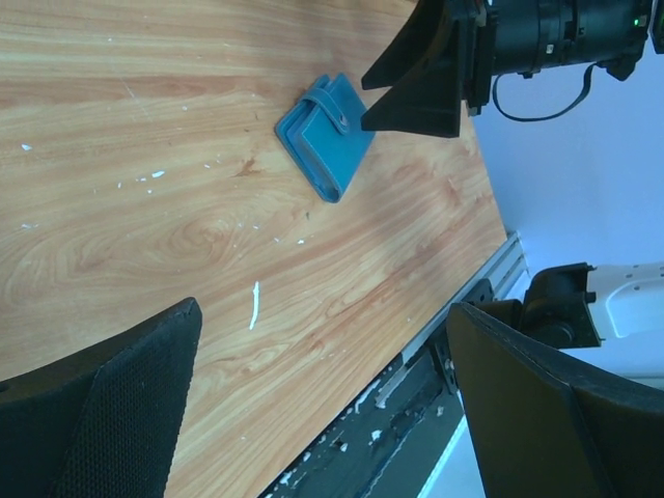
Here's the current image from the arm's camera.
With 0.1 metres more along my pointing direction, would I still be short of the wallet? Yep.
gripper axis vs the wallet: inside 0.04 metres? Nope.
